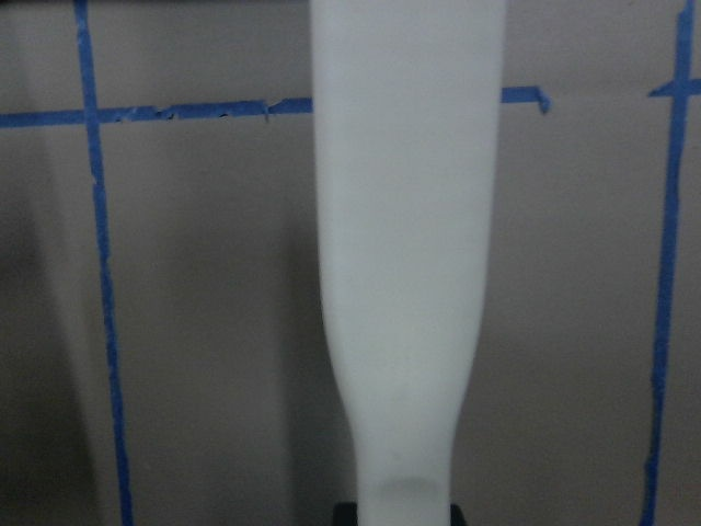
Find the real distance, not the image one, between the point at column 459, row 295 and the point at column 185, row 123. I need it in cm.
30.4
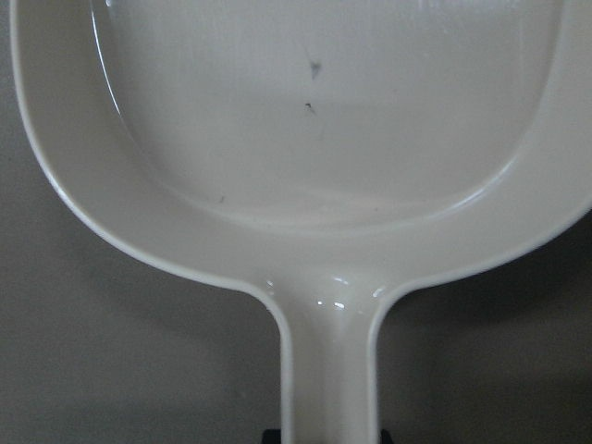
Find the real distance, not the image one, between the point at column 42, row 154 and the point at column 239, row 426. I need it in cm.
14.7
